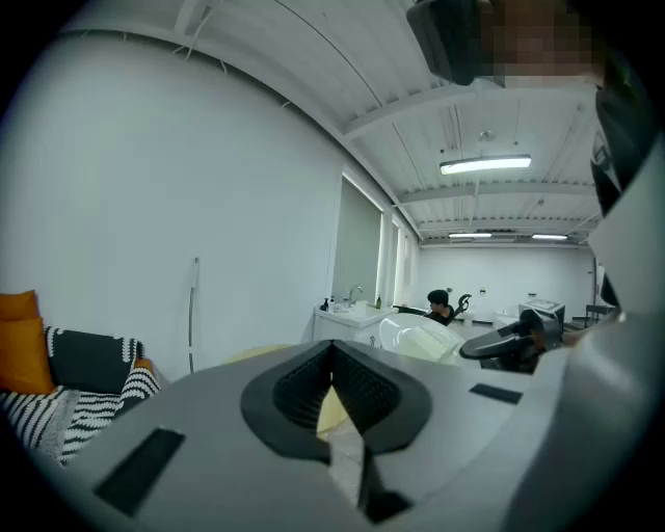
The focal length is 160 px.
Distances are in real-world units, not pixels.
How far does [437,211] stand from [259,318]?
4032 mm

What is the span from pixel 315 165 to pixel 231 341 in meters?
1.701

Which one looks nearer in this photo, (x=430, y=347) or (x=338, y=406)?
(x=430, y=347)

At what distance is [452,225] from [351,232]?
3168 millimetres

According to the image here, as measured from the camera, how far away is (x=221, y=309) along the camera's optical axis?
86.7 cm

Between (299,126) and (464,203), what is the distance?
3.345 m

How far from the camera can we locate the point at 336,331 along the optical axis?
129.2cm

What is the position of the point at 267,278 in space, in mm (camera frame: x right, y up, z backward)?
(-478, -102, -1116)

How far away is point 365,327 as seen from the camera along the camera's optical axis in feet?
4.143

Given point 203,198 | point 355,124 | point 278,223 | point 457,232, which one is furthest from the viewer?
point 457,232

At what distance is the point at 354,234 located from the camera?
2.169 m

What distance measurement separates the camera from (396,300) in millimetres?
3470

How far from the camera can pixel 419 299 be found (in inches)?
176.96

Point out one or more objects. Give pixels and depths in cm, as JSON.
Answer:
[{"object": "plate", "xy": [421, 338], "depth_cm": 18.5}]

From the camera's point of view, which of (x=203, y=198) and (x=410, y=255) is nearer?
(x=203, y=198)

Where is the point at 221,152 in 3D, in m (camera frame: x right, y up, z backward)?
(-0.743, 0.766, -0.794)

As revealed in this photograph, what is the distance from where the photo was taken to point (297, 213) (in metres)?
1.303

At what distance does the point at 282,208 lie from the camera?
119.0cm
